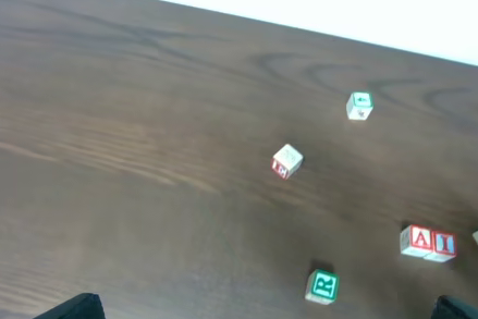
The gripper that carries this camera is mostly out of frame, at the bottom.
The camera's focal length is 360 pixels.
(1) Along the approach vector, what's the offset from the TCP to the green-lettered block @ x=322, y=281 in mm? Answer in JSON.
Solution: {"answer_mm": 248}
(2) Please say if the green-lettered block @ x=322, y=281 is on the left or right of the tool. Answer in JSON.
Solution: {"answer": "right"}
